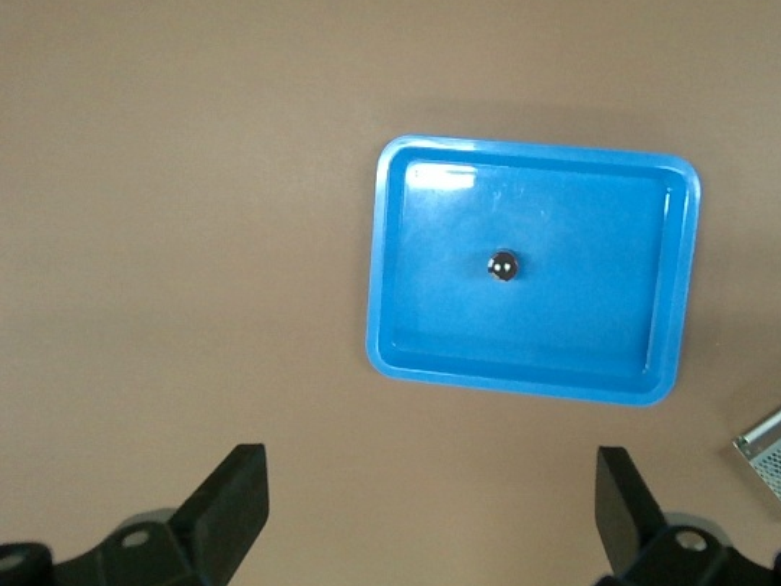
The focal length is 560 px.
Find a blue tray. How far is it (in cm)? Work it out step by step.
Position in the image: (432, 354)
Edge pixels: (371, 255), (689, 283)
Size in the image = sqrt((689 - 371)^2 + (283 - 255)^2) = 319 px
Actual size ≈ 33.5 cm
Depth = focal length * actual size / size in the image = 560 * 33.5 / 319 = 58.8 cm
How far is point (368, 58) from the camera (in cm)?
60.7
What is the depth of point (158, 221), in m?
0.648
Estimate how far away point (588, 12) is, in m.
0.583
